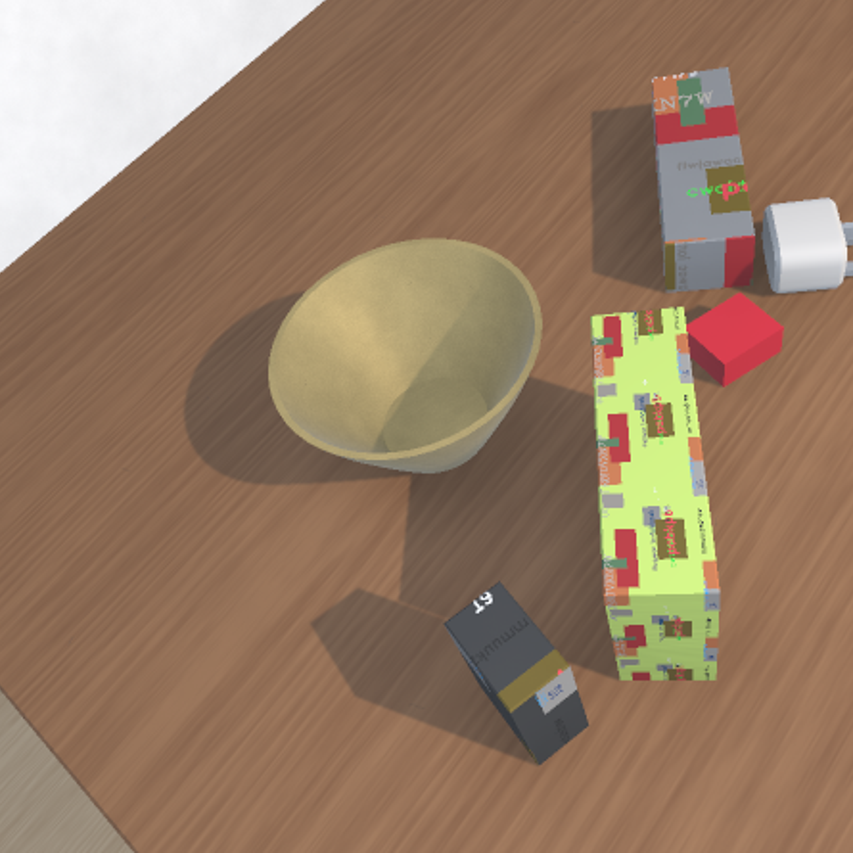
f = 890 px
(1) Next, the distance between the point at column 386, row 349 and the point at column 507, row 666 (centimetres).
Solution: about 21.3 centimetres
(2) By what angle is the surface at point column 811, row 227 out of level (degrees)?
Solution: about 0°
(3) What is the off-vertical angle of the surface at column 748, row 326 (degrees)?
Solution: about 90°
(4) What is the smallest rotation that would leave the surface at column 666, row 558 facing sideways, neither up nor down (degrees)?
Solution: about 90°
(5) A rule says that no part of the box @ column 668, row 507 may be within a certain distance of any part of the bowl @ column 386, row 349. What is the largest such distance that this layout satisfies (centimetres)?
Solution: about 2.4 centimetres
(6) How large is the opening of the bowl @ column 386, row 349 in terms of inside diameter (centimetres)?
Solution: about 12.8 centimetres
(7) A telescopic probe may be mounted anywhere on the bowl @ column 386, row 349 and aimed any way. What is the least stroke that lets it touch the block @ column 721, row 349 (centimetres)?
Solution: about 8.5 centimetres
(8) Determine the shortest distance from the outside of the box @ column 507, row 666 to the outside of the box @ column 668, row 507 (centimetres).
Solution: about 2.2 centimetres
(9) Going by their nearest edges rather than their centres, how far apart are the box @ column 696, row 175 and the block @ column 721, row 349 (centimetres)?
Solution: about 2.0 centimetres
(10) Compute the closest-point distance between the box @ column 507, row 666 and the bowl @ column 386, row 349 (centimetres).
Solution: about 6.8 centimetres
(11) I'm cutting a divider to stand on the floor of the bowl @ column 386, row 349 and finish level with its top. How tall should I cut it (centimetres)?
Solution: about 7.0 centimetres
